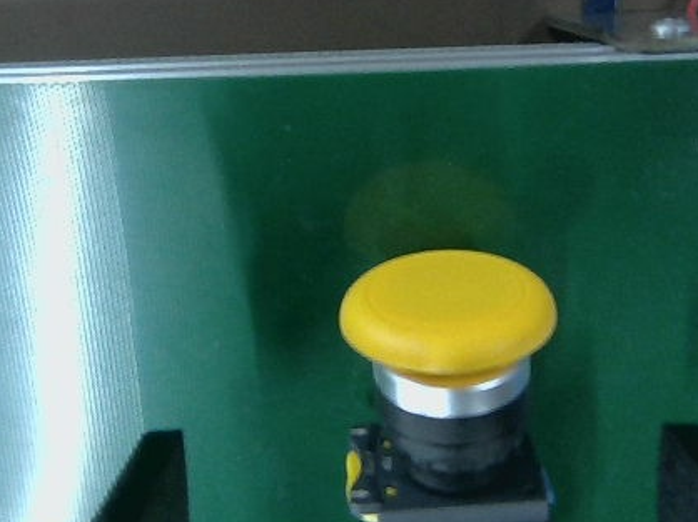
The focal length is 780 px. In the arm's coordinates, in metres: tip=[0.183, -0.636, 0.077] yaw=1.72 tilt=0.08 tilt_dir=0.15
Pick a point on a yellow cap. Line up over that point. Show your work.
Yellow cap: at (445, 316)
Where the gripper would land: (417, 444)
Offset right in the picture ≈ 0.003 m
Offset up in the picture ≈ 0.035 m
Picture right, in the arm's axes = (cos(yaw), sin(yaw)) = (cos(1.72), sin(1.72)) = (-0.149, 0.989)
Picture up, in the arm's axes = (-sin(yaw), cos(yaw)) = (-0.989, -0.149)
Move = offset right × picture right + offset up × picture up = 0.003 × (-0.149, 0.989) + 0.035 × (-0.989, -0.149) = (-0.035, -0.002) m
New position = tip + move = (0.183, -0.636) + (-0.035, -0.002) = (0.148, -0.638) m
Distance to move = √((-0.035)² + (-0.002)²) = 0.035 m
Lined up to begin with (within 0.02 m)? 0.035 ≥ 0.02, so no
